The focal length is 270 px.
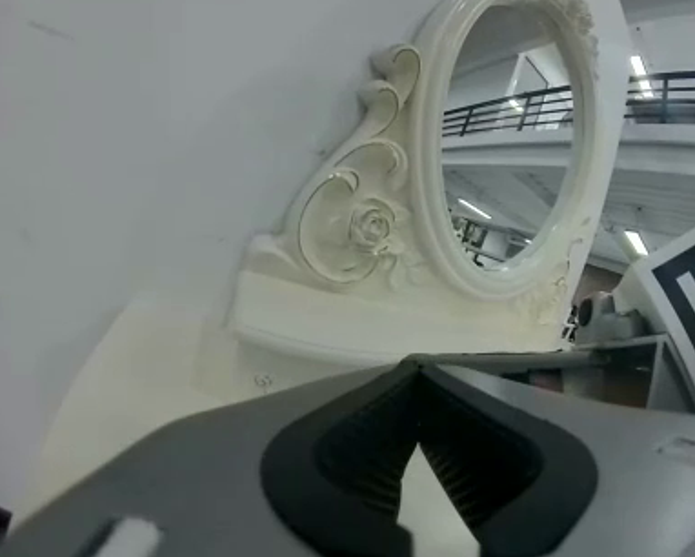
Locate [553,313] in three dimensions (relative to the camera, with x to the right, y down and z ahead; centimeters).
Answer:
(51.6, 11.0, 57.7)

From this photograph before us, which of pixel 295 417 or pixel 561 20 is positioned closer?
pixel 295 417

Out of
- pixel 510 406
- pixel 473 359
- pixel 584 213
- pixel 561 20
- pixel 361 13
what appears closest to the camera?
pixel 510 406

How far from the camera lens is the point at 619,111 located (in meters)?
0.522

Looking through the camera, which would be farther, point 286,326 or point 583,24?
point 583,24

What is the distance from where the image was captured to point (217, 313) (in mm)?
348

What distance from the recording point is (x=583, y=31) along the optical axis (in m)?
0.309

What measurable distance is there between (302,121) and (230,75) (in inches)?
3.98

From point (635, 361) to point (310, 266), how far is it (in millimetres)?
304

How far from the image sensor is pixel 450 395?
0.085m

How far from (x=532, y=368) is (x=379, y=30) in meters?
0.422

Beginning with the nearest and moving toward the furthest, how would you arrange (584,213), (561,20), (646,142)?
(561,20)
(584,213)
(646,142)

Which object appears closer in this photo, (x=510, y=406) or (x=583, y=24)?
(x=510, y=406)

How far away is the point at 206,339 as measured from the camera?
0.346 m

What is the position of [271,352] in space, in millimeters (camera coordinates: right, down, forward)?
(-60, 59, 224)

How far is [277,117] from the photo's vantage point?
297mm

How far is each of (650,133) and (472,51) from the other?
3.214 meters

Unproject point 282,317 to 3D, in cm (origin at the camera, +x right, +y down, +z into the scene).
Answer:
(-5.7, 3.5, 24.9)

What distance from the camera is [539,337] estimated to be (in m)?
0.585

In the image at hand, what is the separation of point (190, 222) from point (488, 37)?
22.34 inches

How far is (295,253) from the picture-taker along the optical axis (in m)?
0.319

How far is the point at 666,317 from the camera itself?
5.8cm

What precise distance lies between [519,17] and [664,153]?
2.988 m
